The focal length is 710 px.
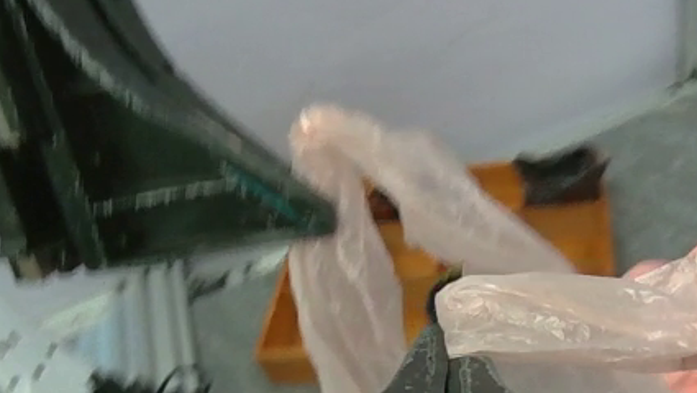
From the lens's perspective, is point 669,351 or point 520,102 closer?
point 669,351

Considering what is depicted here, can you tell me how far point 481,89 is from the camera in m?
0.881

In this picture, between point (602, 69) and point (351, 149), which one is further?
point (602, 69)

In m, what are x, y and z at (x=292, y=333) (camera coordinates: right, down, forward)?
(-0.055, 0.142, 0.741)

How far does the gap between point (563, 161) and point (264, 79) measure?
33.6 centimetres

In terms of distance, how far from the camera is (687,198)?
2.400ft

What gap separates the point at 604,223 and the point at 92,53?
1.855 feet

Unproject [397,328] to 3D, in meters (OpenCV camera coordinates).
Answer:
(0.018, 0.046, 0.246)

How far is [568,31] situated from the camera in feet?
2.833

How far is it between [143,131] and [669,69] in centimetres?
86.5

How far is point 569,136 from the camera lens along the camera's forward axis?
2.871 ft

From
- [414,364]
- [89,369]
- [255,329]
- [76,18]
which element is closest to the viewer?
[414,364]

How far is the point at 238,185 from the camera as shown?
25.0cm

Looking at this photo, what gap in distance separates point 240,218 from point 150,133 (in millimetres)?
40

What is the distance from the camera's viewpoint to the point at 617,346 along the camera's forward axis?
4.67 inches

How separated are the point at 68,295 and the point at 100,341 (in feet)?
0.313

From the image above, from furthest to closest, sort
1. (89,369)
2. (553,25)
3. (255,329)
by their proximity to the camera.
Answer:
(553,25) > (255,329) > (89,369)

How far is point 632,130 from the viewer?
0.846 metres

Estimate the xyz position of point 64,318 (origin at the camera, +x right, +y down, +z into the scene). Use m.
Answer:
(-0.333, 0.148, 0.892)

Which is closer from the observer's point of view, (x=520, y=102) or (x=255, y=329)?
(x=255, y=329)

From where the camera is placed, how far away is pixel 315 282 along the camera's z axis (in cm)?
25.2

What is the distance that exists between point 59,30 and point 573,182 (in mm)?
556

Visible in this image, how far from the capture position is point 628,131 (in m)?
0.844
